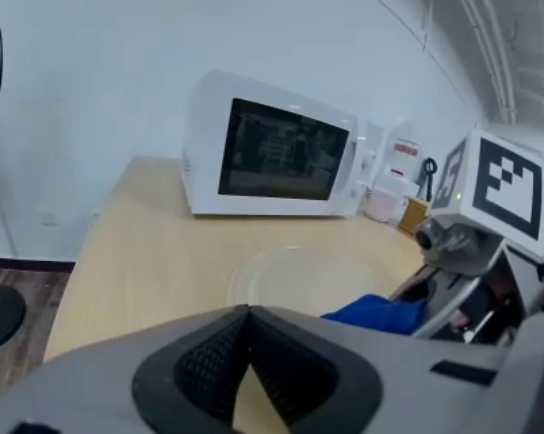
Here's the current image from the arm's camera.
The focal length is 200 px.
The surface at (370, 267) has a depth from the camera of 352 millimeters.
The direct distance between the surface at (230, 15) and the surface at (225, 333) works out to 1225 millimeters.
The distance between the lens and the surface at (99, 208) is 840 millimeters.
In this photo, of the surface at (146, 166) and the surface at (104, 218), the one closer to the camera is the surface at (104, 218).
The distance from the camera to the surface at (412, 173) is 1591 millimeters.
